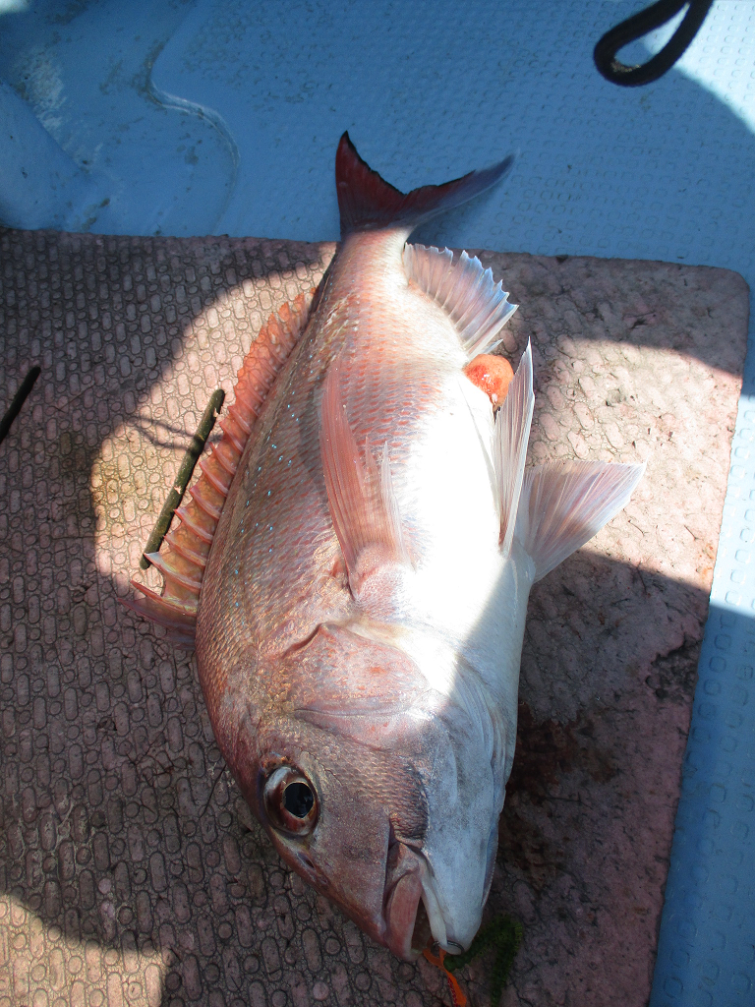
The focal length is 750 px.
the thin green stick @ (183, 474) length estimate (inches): 4.5
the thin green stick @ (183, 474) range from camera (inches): 17.2
